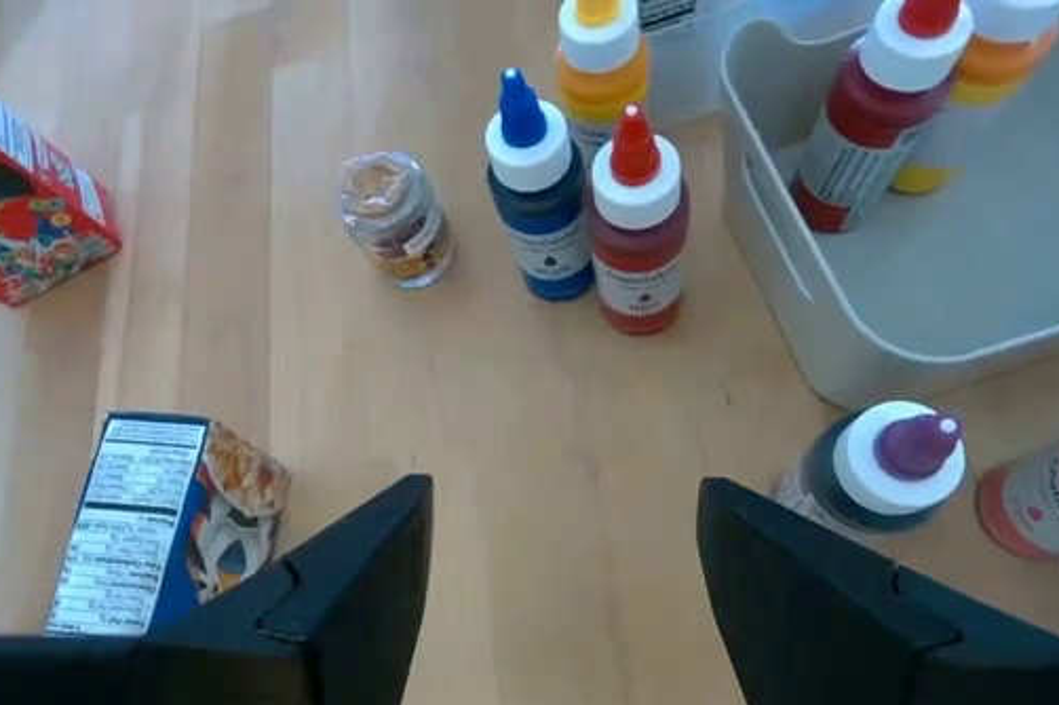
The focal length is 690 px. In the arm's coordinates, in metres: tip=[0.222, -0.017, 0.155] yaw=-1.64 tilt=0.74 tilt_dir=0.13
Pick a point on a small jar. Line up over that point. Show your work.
Small jar: pixel (393, 214)
Spot straight below the gripper: (609, 594)
Error right in the image: about -0.074 m
Error up in the image: about 0.144 m
Image right, in the arm's axes = (cos(yaw), sin(yaw)) = (cos(-1.64), sin(-1.64)) = (-0.069, -0.998)
Image up, in the arm's axes = (-sin(yaw), cos(yaw)) = (0.998, -0.069)
Move = error right * image right + error up * image up = -0.074 * (-0.069, -0.998) + 0.144 * (0.998, -0.069) = (0.149, 0.064) m
Target = tip + move = (0.222, -0.017) + (0.149, 0.064) = (0.371, 0.047) m
Length of the move = sqrt(0.149^2 + 0.064^2) = 0.162 m
Already lined up (within 0.02 m)? 0.162 >= 0.02, so no
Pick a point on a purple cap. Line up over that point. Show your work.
Purple cap: pixel (918, 442)
Spot straight below the gripper: (609, 594)
Error right in the image: about 0.078 m
Error up in the image: about 0.023 m
Image right, in the arm's axes = (cos(yaw), sin(yaw)) = (cos(-1.64), sin(-1.64)) = (-0.069, -0.998)
Image up, in the arm's axes = (-sin(yaw), cos(yaw)) = (0.998, -0.069)
Move = error right * image right + error up * image up = 0.078 * (-0.069, -0.998) + 0.023 * (0.998, -0.069) = (0.018, -0.079) m
Target = tip + move = (0.222, -0.017) + (0.018, -0.079) = (0.240, -0.096) m
Length of the move = sqrt(0.018^2 + (-0.079)^2) = 0.081 m
Already lined up (within 0.02 m)? 0.081 >= 0.02, so no
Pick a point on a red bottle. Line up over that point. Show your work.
Red bottle: pixel (895, 77)
Spot straight below the gripper: (609, 594)
Error right in the image: about 0.102 m
Error up in the image: about 0.144 m
Image right, in the arm's axes = (cos(yaw), sin(yaw)) = (cos(-1.64), sin(-1.64)) = (-0.069, -0.998)
Image up, in the arm's axes = (-sin(yaw), cos(yaw)) = (0.998, -0.069)
Move = error right * image right + error up * image up = 0.102 * (-0.069, -0.998) + 0.144 * (0.998, -0.069) = (0.137, -0.112) m
Target = tip + move = (0.222, -0.017) + (0.137, -0.112) = (0.359, -0.129) m
Length of the move = sqrt(0.137^2 + (-0.112)^2) = 0.177 m
Already lined up (within 0.02 m)? 0.177 >= 0.02, so no
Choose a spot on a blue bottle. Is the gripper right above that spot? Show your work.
Blue bottle: pixel (538, 182)
Spot straight below the gripper: (609, 594)
Error right in the image: about -0.011 m
Error up in the image: about 0.125 m
Image right, in the arm's axes = (cos(yaw), sin(yaw)) = (cos(-1.64), sin(-1.64)) = (-0.069, -0.998)
Image up, in the arm's axes = (-sin(yaw), cos(yaw)) = (0.998, -0.069)
Move = error right * image right + error up * image up = -0.011 * (-0.069, -0.998) + 0.125 * (0.998, -0.069) = (0.126, 0.002) m
Target = tip + move = (0.222, -0.017) + (0.126, 0.002) = (0.348, -0.015) m
Length of the move = sqrt(0.126^2 + 0.002^2) = 0.126 m
Lined up (within 0.02 m)? 0.126 >= 0.02, so no
